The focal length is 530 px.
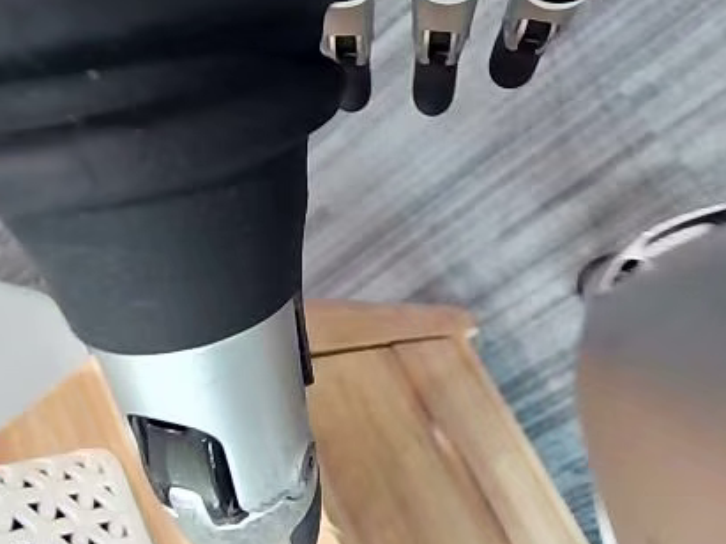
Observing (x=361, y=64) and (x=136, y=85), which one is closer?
(x=136, y=85)

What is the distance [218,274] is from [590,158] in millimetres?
614

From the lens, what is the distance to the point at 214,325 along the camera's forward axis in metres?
0.06

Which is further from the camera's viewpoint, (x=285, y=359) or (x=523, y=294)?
(x=523, y=294)

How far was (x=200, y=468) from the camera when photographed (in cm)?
7.6

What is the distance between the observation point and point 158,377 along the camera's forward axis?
67 mm

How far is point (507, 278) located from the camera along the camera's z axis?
0.62m

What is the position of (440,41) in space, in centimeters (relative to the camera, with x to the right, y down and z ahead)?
(2.6, -7.6, 17.1)

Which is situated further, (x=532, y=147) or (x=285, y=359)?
(x=532, y=147)

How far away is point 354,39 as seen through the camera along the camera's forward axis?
0.16 m

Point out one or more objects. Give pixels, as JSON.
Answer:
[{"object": "stool", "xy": [415, 461]}]

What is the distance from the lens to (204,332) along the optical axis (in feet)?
0.21

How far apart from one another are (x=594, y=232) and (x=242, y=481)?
58.2 centimetres

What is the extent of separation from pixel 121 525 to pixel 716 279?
0.760 feet

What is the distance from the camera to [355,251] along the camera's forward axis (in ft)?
2.30

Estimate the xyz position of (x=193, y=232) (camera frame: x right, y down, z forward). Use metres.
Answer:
(-0.018, -0.004, 0.056)

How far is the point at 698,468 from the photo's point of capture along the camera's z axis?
0.16m
